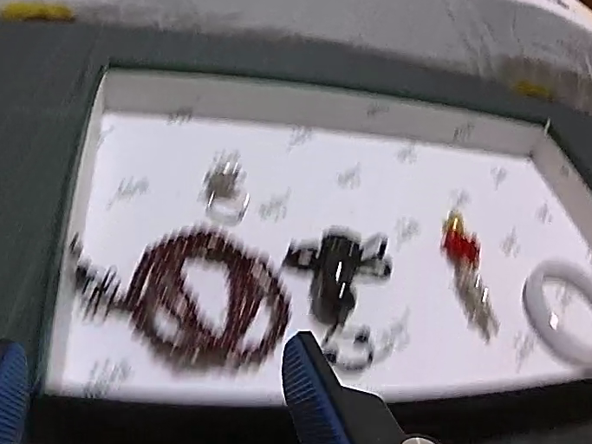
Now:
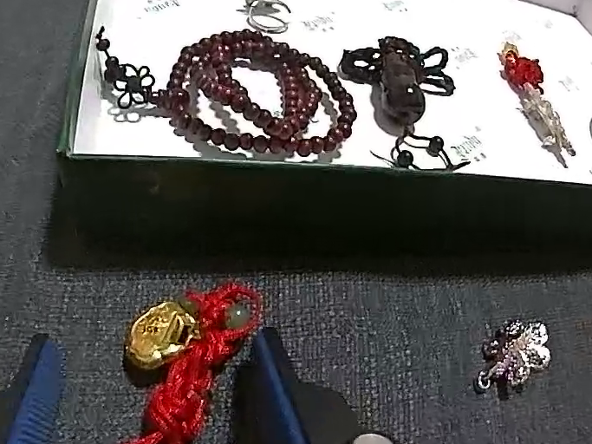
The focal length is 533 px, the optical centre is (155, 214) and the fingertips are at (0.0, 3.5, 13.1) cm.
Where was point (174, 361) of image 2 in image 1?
out of view
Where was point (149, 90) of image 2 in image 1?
[112, 297]
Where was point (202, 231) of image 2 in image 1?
[147, 435]
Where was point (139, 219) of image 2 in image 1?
[98, 420]
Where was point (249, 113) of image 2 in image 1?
[196, 324]
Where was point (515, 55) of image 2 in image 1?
[456, 228]
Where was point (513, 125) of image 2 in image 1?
[443, 304]
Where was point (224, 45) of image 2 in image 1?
[181, 248]
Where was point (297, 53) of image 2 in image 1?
[247, 251]
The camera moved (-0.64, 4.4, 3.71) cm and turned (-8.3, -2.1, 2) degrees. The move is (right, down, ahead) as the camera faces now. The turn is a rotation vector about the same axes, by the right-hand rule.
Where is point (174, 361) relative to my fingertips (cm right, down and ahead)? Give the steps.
Match in image 1: out of view, so can't triangulate
Depth ≈ 12.1 cm
Right of the camera = (x - centre x) · depth / focal length = (174 - 155) · 12.1 / 533 = 0.4 cm
Down from the camera = (y - centre y) · depth / focal length = (361 - 214) · 12.1 / 533 = 3.3 cm
Offset = (right, down, depth) - fingertips = (0.4, 3.3, 12.1) - (0.0, 3.5, 13.1) = (0.4, -0.2, -1.0) cm
Between the fingers? yes
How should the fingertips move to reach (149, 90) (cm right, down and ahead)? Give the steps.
Match in image 1: (112, 297)
Lens distortion: small
Corrected for the turn = (112, 297) rotated by (8.3, 2.1, -2) degrees = (134, 220)
Parallax in y = 220 - 90 = 130 px
Pixels from centre = 220 - 214 = 6 px
Depth = (focal length · move down - pixels from centre · move ahead) / parallax = (533 · 4.4 - 6 · 3.71) / 130 = (2345.2 - 22.26) / 130 = 2322.94 / 130 = 17.9 cm
Right of the camera = (x - centre x) · depth / focal length = (149 - 155) · 17.9 / 533 = -0.2 cm
Down from the camera = (y - centre y) · depth / focal length = (90 - 214) · 17.9 / 533 = -4.2 cm
Offset = (right, down, depth) - fingertips = (-0.2, -4.2, 17.9) - (0.0, 3.5, 13.1) = (-0.2, -7.7, 4.8) cm
Between the fingers? no
